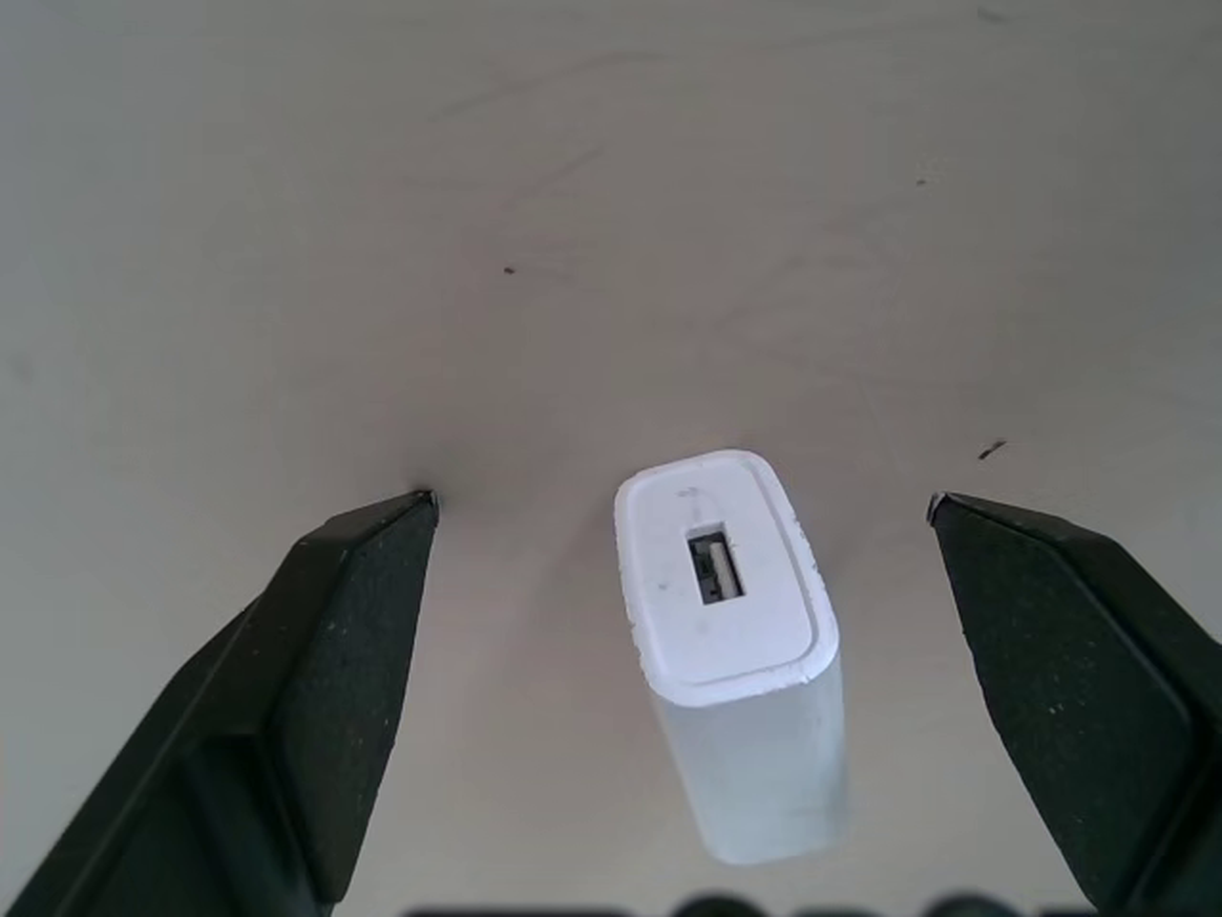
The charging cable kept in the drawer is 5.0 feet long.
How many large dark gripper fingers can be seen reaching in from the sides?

Two

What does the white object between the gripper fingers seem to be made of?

Plastic

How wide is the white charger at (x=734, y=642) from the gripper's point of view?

2.3 centimeters

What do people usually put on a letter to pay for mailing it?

A postage stamp

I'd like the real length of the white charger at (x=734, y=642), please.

5.6 centimeters

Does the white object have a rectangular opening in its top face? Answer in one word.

Yes

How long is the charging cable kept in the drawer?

5.0 feet

